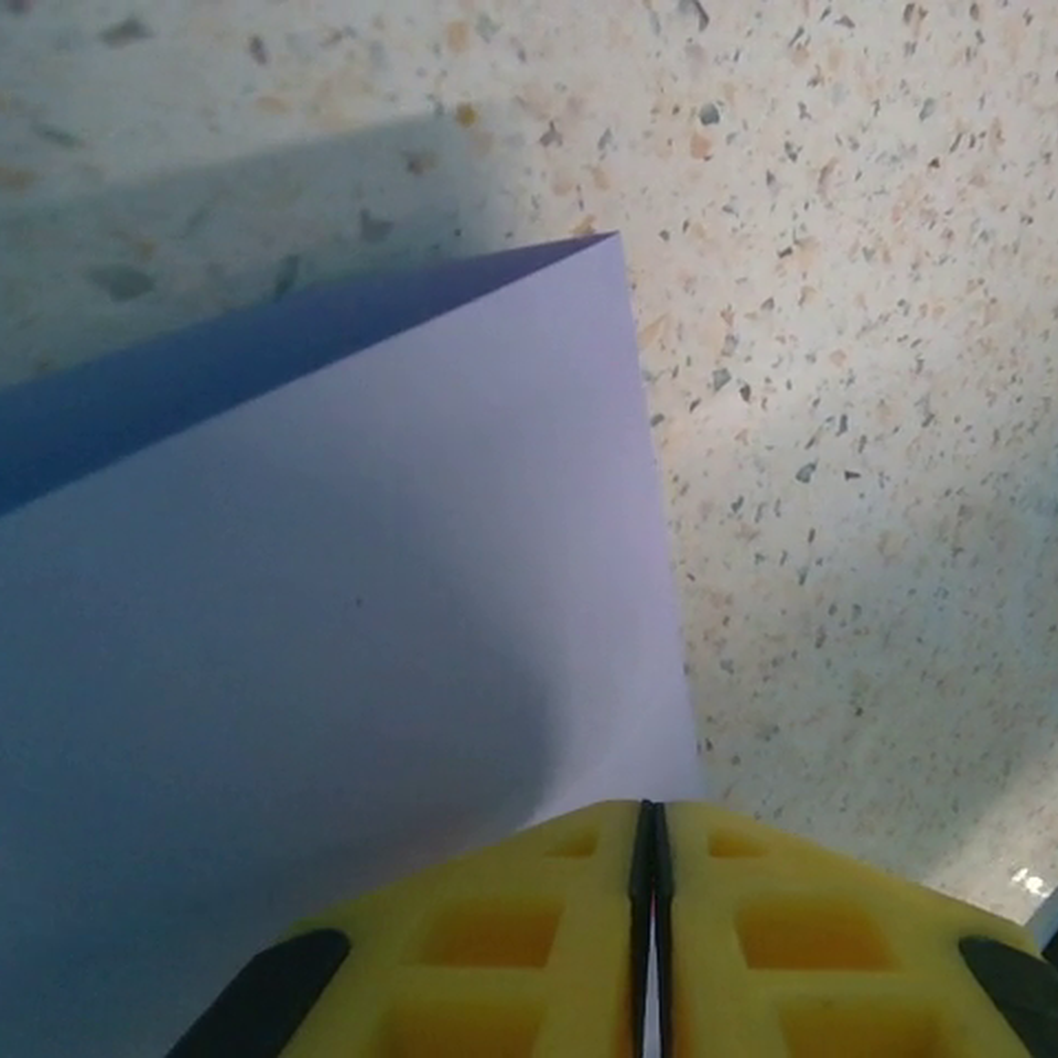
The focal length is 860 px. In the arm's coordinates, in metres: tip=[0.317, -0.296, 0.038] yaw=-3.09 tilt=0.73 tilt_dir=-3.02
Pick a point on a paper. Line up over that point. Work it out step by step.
Paper: pixel (232, 750)
Where the gripper would land: (519, 728)
Error right in the image ≈ -0.038 m
Error up in the image ≈ 0.030 m (measured in the arm's xy plane; from this camera angle, the point appears below the landing spot)
Image right, in the arm's axes = (cos(yaw), sin(yaw)) = (cos(-3.09), sin(-3.09)) = (-0.999, -0.052)
Image up, in the arm's axes = (-sin(yaw), cos(yaw)) = (0.052, -0.999)
Move = error right × image right + error up × image up = -0.038 × (-0.999, -0.052) + 0.030 × (0.052, -0.999) = (0.040, -0.028) m
Goal = tip + move = (0.317, -0.296) + (0.040, -0.028) = (0.357, -0.324) m
Length of the move = √(0.040² + (-0.028)²) = 0.049 m
Lined up to begin with (within 0.02 m)? 0.049 ≥ 0.02, so no
